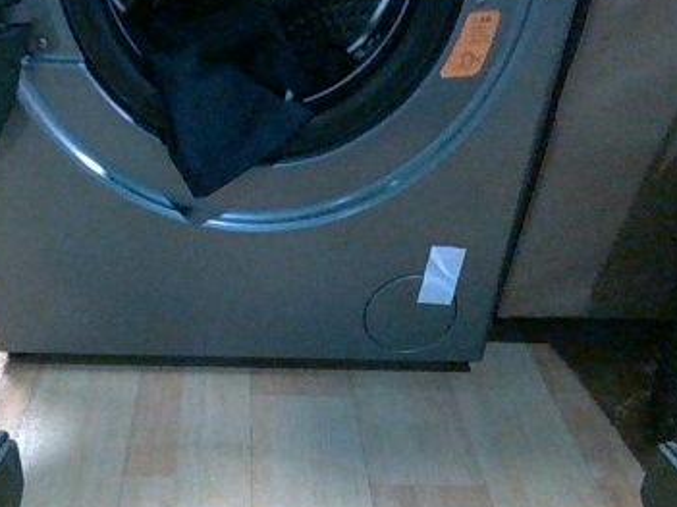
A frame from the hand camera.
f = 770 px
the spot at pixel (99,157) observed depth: 820 millimeters
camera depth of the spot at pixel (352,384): 997 millimeters
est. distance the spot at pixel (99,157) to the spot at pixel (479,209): 433 millimeters
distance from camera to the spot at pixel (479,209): 919 millimeters
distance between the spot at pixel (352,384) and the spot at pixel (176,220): 314 millimeters
